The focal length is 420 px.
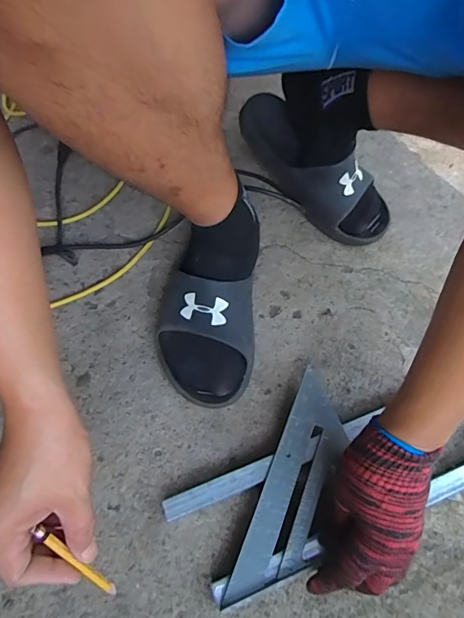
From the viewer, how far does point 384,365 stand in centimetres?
52.0

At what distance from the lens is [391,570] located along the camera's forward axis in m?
0.346

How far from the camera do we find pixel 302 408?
18.22 inches

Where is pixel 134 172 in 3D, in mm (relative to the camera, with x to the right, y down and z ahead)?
(-69, -96, 300)

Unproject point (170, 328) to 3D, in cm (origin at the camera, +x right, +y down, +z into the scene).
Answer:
(-7.1, 2.3, 49.0)

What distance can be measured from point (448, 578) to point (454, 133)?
427 millimetres

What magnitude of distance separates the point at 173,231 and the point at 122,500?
0.353m

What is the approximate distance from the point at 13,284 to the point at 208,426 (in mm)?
262

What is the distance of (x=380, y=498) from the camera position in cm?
34.0

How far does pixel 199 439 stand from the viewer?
468 millimetres

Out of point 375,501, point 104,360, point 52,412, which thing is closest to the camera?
point 52,412

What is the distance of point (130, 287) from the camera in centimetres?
57.0

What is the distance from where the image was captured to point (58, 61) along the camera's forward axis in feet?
0.629

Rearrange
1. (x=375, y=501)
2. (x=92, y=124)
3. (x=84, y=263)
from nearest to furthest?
(x=92, y=124), (x=375, y=501), (x=84, y=263)

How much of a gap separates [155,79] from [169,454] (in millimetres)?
366

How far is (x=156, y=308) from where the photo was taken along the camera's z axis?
55.3 centimetres

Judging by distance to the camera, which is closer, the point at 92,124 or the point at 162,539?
the point at 92,124

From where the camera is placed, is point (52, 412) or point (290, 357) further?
point (290, 357)

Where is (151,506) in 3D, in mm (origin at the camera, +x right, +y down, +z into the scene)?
(-83, 202, 434)

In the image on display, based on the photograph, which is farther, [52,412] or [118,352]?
[118,352]

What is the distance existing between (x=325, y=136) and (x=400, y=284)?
22.1 centimetres

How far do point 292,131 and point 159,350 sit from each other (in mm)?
340

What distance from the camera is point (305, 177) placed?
0.596 meters
